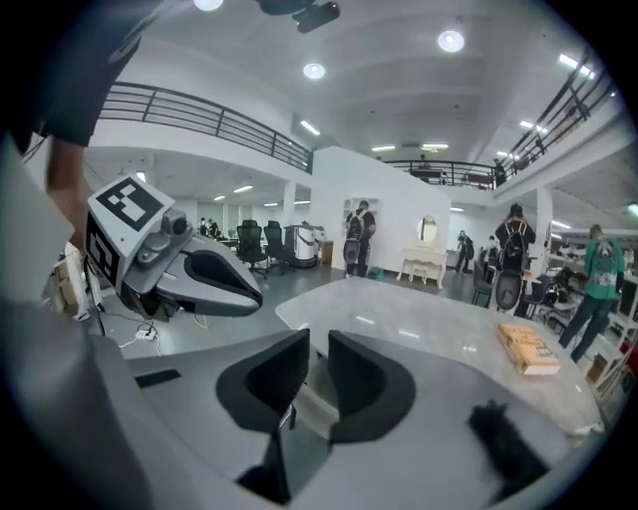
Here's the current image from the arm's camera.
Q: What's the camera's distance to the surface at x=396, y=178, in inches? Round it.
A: 117
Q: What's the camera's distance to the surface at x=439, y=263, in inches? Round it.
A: 101
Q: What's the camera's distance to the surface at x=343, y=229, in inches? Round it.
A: 149
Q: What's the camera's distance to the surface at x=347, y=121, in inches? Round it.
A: 154
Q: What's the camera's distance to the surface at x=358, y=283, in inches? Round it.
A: 33
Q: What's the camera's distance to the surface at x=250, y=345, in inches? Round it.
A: 3
